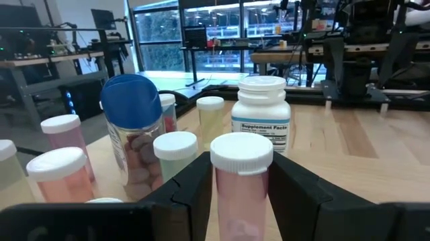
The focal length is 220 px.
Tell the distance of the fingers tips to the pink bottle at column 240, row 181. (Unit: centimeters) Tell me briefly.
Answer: roughly 2.4 cm
